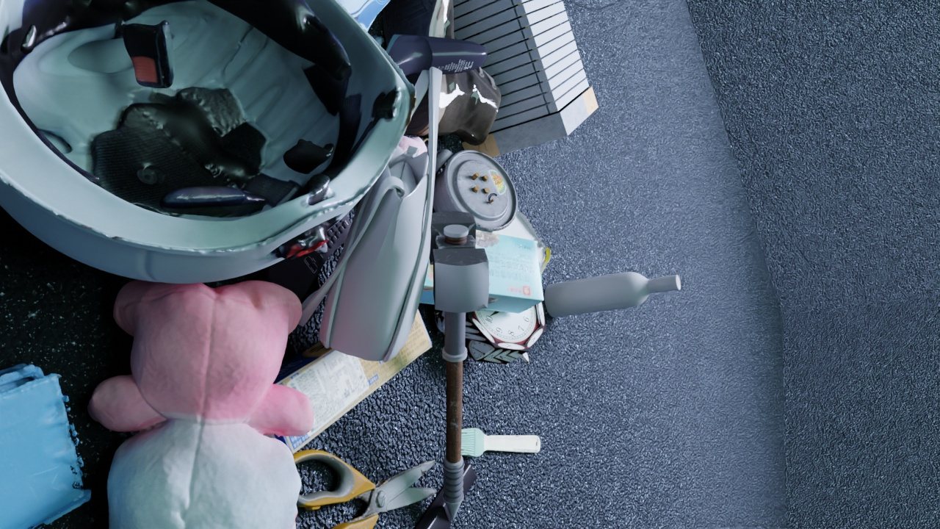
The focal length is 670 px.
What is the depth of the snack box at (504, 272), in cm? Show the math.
Opposite edges: (425, 281), (543, 293)
Real size ~ 12.9 cm
Size in pixels = sqrt((543 - 425)**2 + (293 - 281)**2) = 119 px
Distance = focal length * real size / size in pixels = 670 * 12.9 / 119 = 72.6 cm
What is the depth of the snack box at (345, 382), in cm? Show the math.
Opposite edges: (279, 439), (425, 325)
Real size ~ 16.2 cm
Size in pixels = sqrt((425 - 279)**2 + (439 - 325)**2) = 185 px
Distance = focal length * real size / size in pixels = 670 * 16.2 / 185 = 58.7 cm
